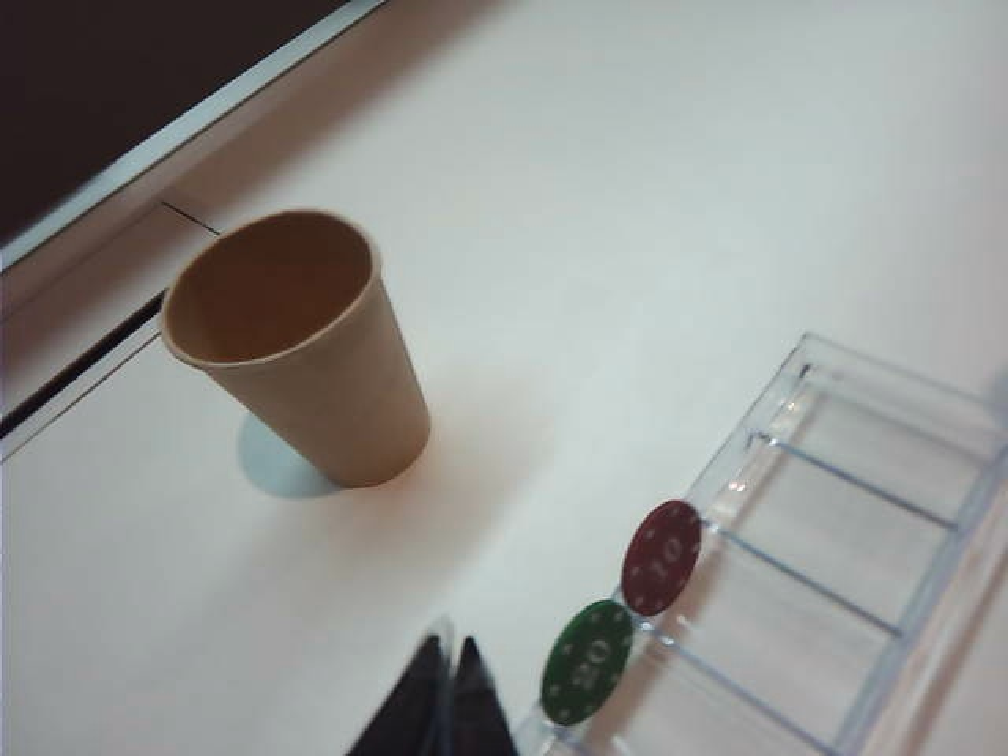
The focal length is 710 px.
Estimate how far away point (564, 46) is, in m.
0.482
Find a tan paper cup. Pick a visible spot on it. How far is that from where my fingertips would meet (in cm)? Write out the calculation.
Where the fingertips would meet: pixel (447, 666), depth: about 9.5 cm
Tan paper cup: pixel (307, 355), depth: about 21.9 cm
Ahead = object depth - fingertip depth = 21.9 - 9.5 = 12.4 cm
Right of the fingertips: about -5.5 cm
Down from the fingertips: about -4.5 cm
Total distance = sqrt(ahead^2 + right^2 + down^2) = sqrt(12.4^2 + (-5.5)^2 + (-4.5)^2) = 14.3 cm
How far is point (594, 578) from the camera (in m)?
0.247
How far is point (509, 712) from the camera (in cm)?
22.7
